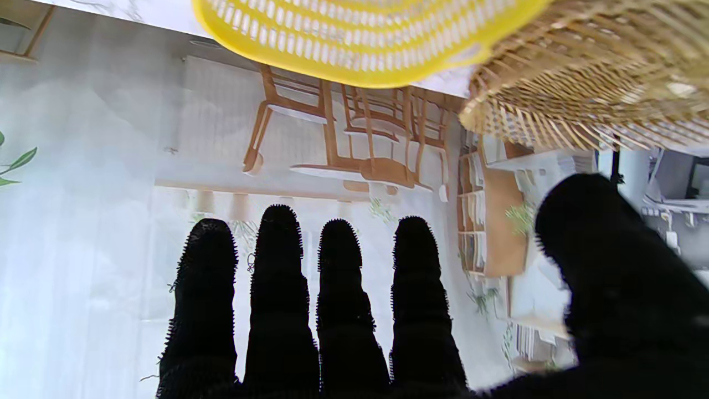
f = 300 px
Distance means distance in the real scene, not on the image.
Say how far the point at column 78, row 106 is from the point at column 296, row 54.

44.6 cm

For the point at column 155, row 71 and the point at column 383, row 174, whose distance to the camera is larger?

the point at column 383, row 174

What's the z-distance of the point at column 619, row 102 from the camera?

37.2 cm

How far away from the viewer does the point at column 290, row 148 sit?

61.2 cm

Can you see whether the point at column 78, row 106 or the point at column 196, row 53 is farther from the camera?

the point at column 196, row 53

